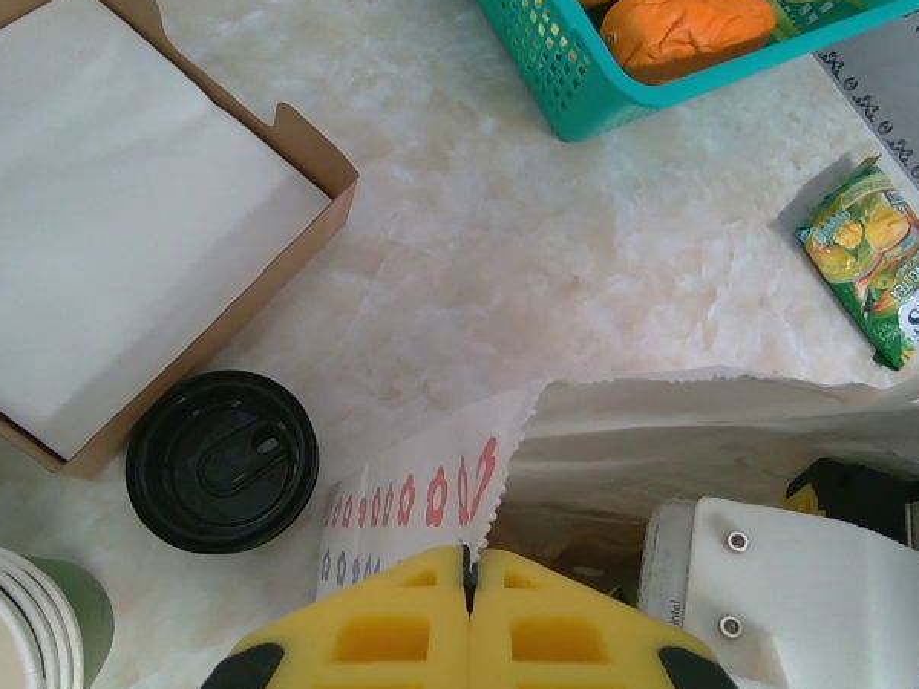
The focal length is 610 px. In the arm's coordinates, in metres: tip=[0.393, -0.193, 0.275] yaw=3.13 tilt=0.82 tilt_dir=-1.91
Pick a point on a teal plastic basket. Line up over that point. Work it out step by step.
Teal plastic basket: pixel (587, 95)
Spot straight below the gripper: (315, 559)
Offset right in the image ≈ 0.141 m
Offset up in the image ≈ 0.288 m
Image right, in the arm's axes = (cos(yaw), sin(yaw)) = (cos(3.13), sin(3.13)) = (-1.000, 0.012)
Image up, in the arm's axes = (-sin(yaw), cos(yaw)) = (-0.012, -1.000)
Move = offset right · image right + offset up · image up = 0.141 · (-1.000, 0.012) + 0.288 · (-0.012, -1.000) = (-0.144, -0.286) m
New position = tip + move = (0.393, -0.193) + (-0.144, -0.286) = (0.249, -0.479) m
Length of the move = √((-0.144)² + (-0.286)²) = 0.320 m
Lined up to begin with (within 0.02 m)? 0.320 ≥ 0.02, so no
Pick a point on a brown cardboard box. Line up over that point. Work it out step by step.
Brown cardboard box: pixel (290, 135)
Spot straight below the gripper: (315, 559)
Offset right in the image ≈ -0.038 m
Offset up in the image ≈ 0.231 m
Image right, in the arm's axes = (cos(yaw), sin(yaw)) = (cos(3.13), sin(3.13)) = (-1.000, 0.012)
Image up, in the arm's axes = (-sin(yaw), cos(yaw)) = (-0.012, -1.000)
Move = offset right · image right + offset up · image up = -0.038 · (-1.000, 0.012) + 0.231 · (-0.012, -1.000) = (0.035, -0.231) m
New position = tip + move = (0.393, -0.193) + (0.035, -0.231) = (0.428, -0.424) m
Length of the move = √(0.035² + (-0.231)²) = 0.234 m
Lined up to begin with (within 0.02 m)? 0.234 ≥ 0.02, so no
